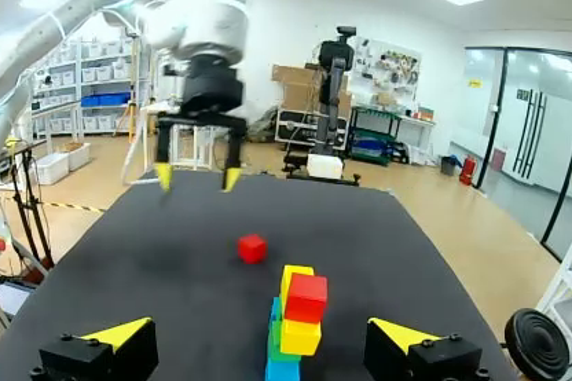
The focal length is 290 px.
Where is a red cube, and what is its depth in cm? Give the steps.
Position in the image: (307, 293)
Edges: (303, 321), (310, 276)
Span in pixels = sqrt((310 - 303)^2 + (321 - 276)^2) = 46 px
Actual span: about 3.8 cm
Depth = focal length * actual span / span in pixels = 290 * 3.8 / 46 = 24.0 cm
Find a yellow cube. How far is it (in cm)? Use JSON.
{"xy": [300, 337], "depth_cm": 22.6}
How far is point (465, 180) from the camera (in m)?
3.777
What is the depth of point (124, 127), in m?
4.096
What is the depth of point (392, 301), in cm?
38.5
